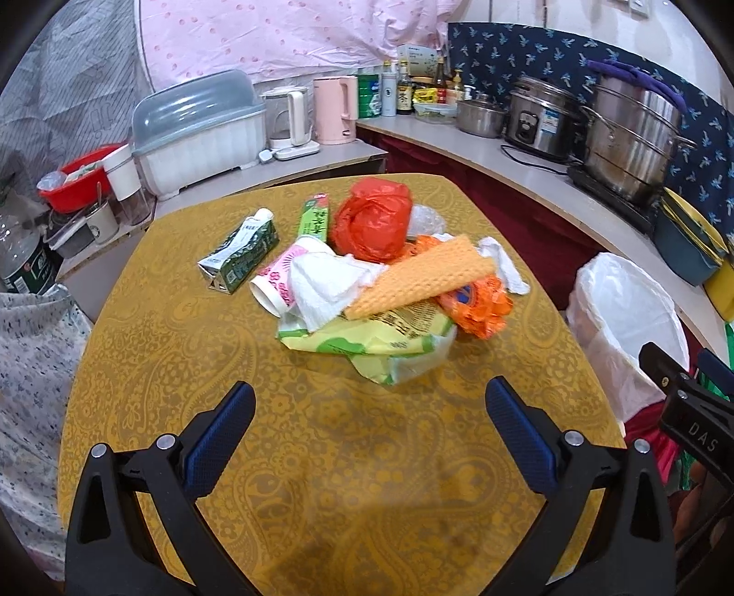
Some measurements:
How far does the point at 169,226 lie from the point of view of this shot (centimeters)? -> About 47.0 centimeters.
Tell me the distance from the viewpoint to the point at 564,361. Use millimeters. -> About 256 millimeters.
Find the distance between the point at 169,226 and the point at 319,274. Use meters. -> About 0.457 meters.
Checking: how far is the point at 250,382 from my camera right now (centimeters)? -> About 25.2 centimeters.
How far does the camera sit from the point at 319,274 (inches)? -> About 9.4 inches.
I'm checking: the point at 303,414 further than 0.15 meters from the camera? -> Yep.
